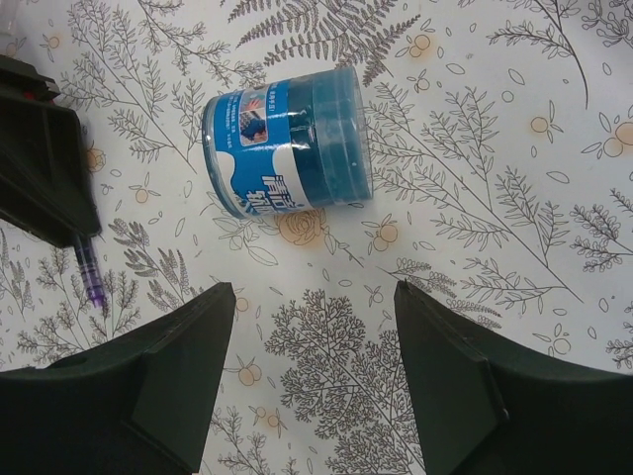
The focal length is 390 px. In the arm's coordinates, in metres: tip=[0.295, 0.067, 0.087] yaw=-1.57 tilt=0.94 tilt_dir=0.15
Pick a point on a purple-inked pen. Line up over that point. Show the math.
Purple-inked pen: pixel (84, 251)
Where the gripper would land: (341, 281)
Error right in the picture ≈ -0.173 m
Error up in the picture ≈ 0.018 m
Picture right, in the arm's axes = (cos(yaw), sin(yaw)) = (cos(-1.57), sin(-1.57)) = (0.001, -1.000)
Picture up, in the arm's axes = (-sin(yaw), cos(yaw)) = (1.000, 0.001)
Move = error right × picture right + error up × picture up = -0.173 × (0.001, -1.000) + 0.018 × (1.000, 0.001) = (0.018, 0.173) m
Target = tip + move = (0.295, 0.067) + (0.018, 0.173) = (0.313, 0.240) m
Length of the move = √(0.018² + 0.173²) = 0.174 m
Already lined up (within 0.02 m)? 0.174 ≥ 0.02, so no
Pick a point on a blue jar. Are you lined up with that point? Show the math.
Blue jar: pixel (284, 143)
Where the gripper would land: (341, 281)
Error right in the picture ≈ -0.015 m
Error up in the picture ≈ 0.062 m
Picture right, in the arm's axes = (cos(yaw), sin(yaw)) = (cos(-1.57), sin(-1.57)) = (0.001, -1.000)
Picture up, in the arm's axes = (-sin(yaw), cos(yaw)) = (1.000, 0.001)
Move = error right × picture right + error up × picture up = -0.015 × (0.001, -1.000) + 0.062 × (1.000, 0.001) = (0.062, 0.015) m
Target = tip + move = (0.295, 0.067) + (0.062, 0.015) = (0.357, 0.082) m
Length of the move = √(0.062² + 0.015²) = 0.064 m
Lined up (within 0.02 m)? 0.064 ≥ 0.02, so no
